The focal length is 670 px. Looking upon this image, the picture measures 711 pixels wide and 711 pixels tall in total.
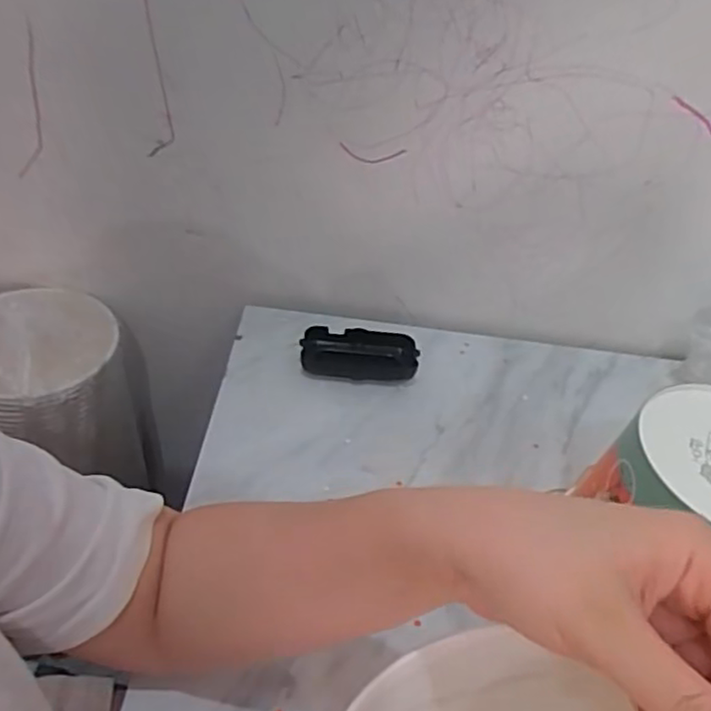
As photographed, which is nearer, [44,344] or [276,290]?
[44,344]

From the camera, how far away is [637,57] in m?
0.525

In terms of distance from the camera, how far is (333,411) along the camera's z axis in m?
0.612

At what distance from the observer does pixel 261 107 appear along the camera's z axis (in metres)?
0.592

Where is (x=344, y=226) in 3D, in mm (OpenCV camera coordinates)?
(-10, -127, 657)

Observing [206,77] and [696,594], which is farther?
[206,77]

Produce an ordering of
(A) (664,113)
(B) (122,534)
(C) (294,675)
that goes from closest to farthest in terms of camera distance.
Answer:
(B) (122,534) → (C) (294,675) → (A) (664,113)

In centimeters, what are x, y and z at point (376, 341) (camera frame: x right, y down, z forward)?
(2.1, -1.4, 66.1)

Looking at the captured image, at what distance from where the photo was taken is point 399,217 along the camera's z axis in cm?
64.4

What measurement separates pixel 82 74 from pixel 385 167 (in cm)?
28.0

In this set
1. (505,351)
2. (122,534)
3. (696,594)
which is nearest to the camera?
(696,594)

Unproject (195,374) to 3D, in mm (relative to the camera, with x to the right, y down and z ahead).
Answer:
(-189, 22, 785)

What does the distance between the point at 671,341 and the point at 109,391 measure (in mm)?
583

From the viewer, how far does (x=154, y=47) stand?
1.853 feet

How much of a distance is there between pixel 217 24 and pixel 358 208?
19.9cm

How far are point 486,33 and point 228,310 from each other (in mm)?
380

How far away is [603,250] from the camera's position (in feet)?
2.096

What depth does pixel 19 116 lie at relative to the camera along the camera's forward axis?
0.623 meters

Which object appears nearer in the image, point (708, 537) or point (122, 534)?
point (708, 537)

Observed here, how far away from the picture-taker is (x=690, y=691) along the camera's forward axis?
0.664 ft

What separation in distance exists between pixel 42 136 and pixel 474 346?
47.2 cm

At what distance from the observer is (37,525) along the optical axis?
0.329 meters

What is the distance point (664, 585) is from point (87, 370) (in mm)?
566
